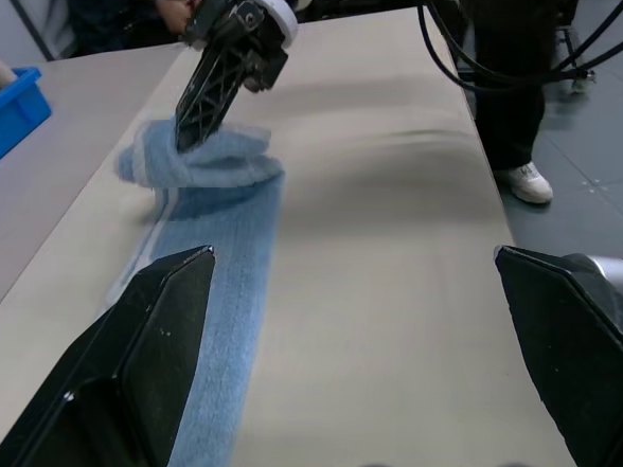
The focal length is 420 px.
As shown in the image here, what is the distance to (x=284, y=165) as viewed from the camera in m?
0.387

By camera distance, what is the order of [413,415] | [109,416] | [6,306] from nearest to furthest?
[109,416] < [413,415] < [6,306]

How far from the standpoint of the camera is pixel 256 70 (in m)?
0.291

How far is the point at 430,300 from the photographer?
0.258 meters

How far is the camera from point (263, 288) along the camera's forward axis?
0.289m

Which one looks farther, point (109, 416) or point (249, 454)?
point (249, 454)

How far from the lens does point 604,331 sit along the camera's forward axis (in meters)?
0.063

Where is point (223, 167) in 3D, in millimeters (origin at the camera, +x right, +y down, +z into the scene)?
(-69, -52, 330)

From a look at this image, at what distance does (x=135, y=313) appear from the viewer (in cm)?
6.8

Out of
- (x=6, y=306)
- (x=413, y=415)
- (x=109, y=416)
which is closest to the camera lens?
(x=109, y=416)

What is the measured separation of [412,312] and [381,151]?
0.173 m

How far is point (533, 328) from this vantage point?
0.084m

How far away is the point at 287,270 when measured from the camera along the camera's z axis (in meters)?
0.297

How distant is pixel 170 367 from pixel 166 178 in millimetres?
255

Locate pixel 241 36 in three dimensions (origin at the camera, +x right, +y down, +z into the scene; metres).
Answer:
(-0.046, -0.128, 0.271)

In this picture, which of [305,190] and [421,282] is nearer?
[421,282]

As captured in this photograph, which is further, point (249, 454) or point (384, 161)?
point (384, 161)

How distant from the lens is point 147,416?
6.5cm

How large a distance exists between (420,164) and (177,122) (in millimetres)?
197

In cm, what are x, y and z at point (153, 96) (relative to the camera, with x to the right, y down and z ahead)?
(-21.1, -18.2, 55.9)

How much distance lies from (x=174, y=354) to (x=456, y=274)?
0.227 meters

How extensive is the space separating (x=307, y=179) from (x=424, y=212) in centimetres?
10.7

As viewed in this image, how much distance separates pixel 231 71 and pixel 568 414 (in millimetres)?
273
